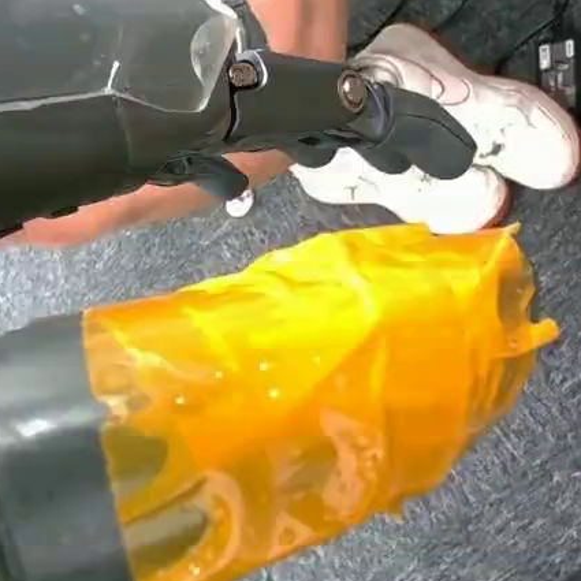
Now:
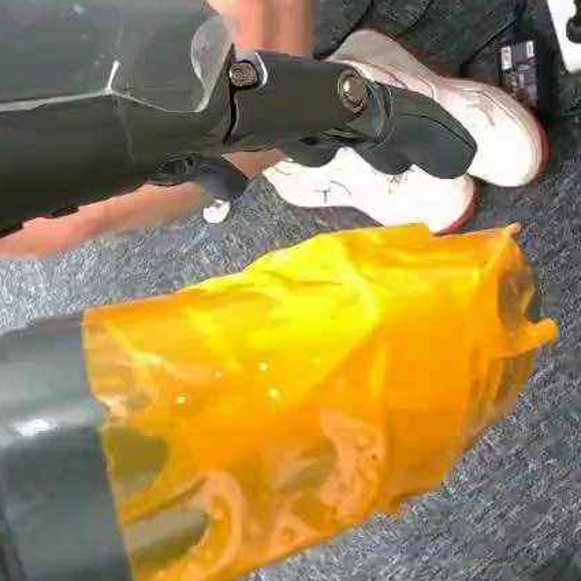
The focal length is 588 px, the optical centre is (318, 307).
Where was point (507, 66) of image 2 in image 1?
[545, 65]
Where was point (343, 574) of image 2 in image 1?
[358, 579]
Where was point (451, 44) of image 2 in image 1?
[487, 41]
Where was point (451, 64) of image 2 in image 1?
[487, 62]
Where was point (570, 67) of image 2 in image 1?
out of view
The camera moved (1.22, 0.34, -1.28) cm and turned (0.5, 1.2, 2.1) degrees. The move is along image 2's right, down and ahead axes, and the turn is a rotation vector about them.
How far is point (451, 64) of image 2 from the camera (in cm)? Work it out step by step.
In image 1: (487, 62)
Lens distortion: small
Corrected for the turn = (487, 62) rotated by (-0.5, -1.2, -2.1) degrees = (464, 64)
Parallax in x = 464 − 451 = 13 px
Pixels from centre = 464 − 318 = 146 px
Depth = (focal length × move right − pixels from centre × move ahead) / parallax = (588 × 1.22 − 146 × (-1.28)) / 13 = (717.36 − (-186.88)) / 13 = 904.24 / 13 = 69.6 cm
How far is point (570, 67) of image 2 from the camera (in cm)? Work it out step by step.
In image 1: out of view, so can't triangulate
Depth by eye ≈ 60.4 cm
